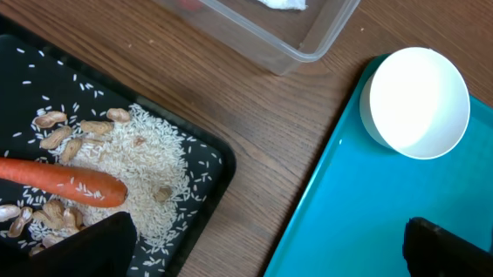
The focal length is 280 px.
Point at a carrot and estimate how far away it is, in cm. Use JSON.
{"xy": [49, 178], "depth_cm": 25.1}
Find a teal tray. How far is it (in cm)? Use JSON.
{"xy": [373, 188], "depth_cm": 33.3}
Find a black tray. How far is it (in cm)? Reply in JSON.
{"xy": [17, 100], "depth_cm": 26.6}
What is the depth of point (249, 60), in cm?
31.7
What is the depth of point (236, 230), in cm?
29.9
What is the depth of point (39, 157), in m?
0.27
